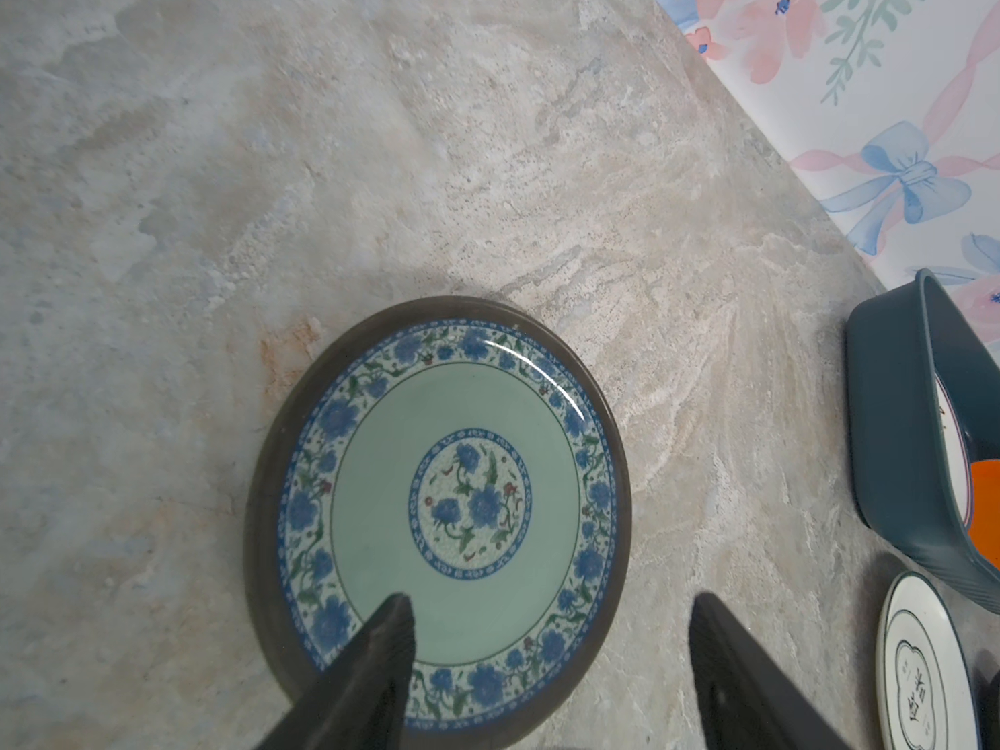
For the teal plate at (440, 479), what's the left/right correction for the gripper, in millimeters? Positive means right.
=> -46
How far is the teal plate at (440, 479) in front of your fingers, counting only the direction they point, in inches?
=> 2.9
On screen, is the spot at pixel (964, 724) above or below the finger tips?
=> below
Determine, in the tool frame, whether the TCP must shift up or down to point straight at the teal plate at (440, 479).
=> down
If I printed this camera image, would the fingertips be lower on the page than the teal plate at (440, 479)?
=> yes
